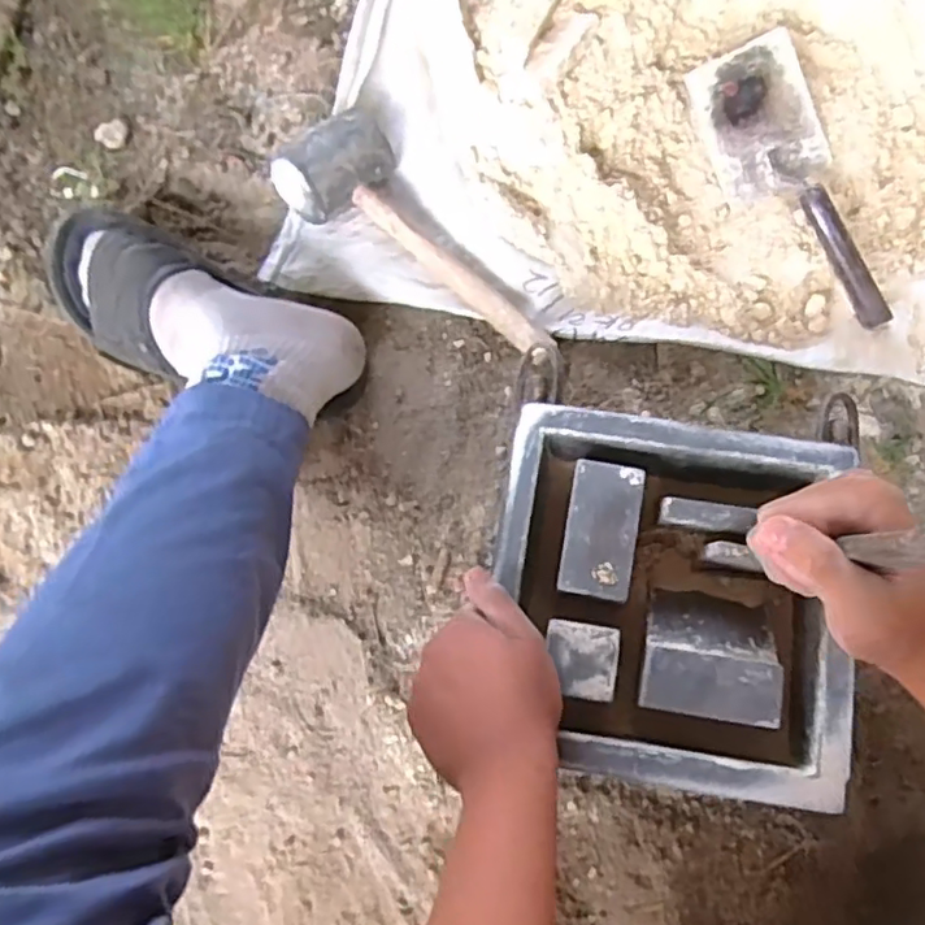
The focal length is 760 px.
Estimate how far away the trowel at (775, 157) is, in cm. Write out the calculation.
Opposite edges: (761, 34), (870, 330)
Real size ≈ 28.7 cm
Size in pixels = √((870 - 761)² + (330 - 34)²) = 315 px
Distance = focal length · real size / size in pixels = 760 · 28.7 / 315 = 69.2 cm
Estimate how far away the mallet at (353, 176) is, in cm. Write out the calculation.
Opposite edges: (333, 114), (527, 353)
Real size ≈ 26.7 cm
Size in pixels = √((527 - 333)² + (353 - 114)²) = 308 px
Distance = focal length · real size / size in pixels = 760 · 26.7 / 308 = 65.9 cm
